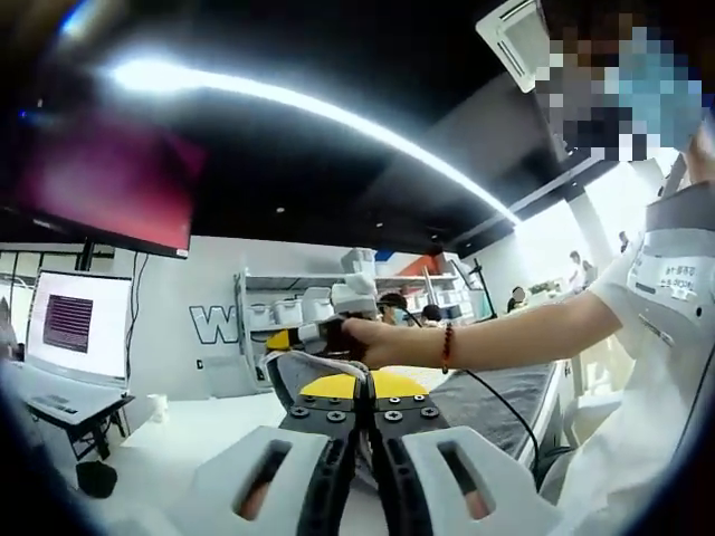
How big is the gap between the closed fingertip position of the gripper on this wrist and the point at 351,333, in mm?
223

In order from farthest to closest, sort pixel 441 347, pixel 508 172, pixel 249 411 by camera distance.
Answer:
1. pixel 508 172
2. pixel 249 411
3. pixel 441 347

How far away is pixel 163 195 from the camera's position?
38.9 centimetres

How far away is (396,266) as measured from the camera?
4.697m

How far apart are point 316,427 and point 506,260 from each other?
6569 mm

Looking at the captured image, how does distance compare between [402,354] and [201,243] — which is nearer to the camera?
[402,354]

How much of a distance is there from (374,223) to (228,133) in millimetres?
2595

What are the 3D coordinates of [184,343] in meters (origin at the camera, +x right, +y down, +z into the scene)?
(-1.999, 0.876, 2.031)

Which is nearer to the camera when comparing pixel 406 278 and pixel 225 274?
pixel 225 274

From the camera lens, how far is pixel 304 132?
207.6 cm

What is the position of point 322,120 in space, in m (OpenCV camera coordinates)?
(-0.382, -1.448, 1.998)

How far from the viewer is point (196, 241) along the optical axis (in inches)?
99.70

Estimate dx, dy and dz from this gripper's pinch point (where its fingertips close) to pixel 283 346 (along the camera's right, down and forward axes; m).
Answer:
(-0.119, 0.076, 0.218)

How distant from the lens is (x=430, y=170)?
3.009 meters

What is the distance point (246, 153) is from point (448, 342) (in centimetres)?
256.0

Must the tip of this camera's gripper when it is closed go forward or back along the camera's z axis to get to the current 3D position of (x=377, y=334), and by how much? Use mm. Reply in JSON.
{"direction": "forward", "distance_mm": 198}

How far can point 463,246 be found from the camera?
18.671ft

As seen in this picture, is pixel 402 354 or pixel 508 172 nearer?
pixel 402 354

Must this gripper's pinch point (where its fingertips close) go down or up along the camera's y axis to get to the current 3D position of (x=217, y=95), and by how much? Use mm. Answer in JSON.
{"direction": "up", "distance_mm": 1572}

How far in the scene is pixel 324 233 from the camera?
11.962 feet

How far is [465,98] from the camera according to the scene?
197.7cm

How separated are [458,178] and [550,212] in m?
3.924

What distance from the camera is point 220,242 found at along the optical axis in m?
2.770

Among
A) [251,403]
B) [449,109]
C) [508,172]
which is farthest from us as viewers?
[508,172]

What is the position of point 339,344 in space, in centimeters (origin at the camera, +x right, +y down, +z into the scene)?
(-3.4, 12.2, 35.5)

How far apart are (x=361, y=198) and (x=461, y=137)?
1627 mm

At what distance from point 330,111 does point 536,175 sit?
4155mm
